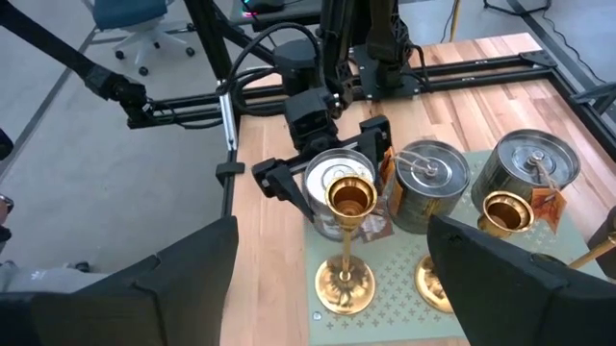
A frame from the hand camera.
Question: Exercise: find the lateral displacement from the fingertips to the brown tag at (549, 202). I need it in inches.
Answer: Right: 9.1 in.

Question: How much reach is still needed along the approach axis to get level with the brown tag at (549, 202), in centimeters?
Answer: 18.3 cm.

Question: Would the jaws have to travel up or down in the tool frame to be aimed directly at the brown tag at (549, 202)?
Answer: Down.

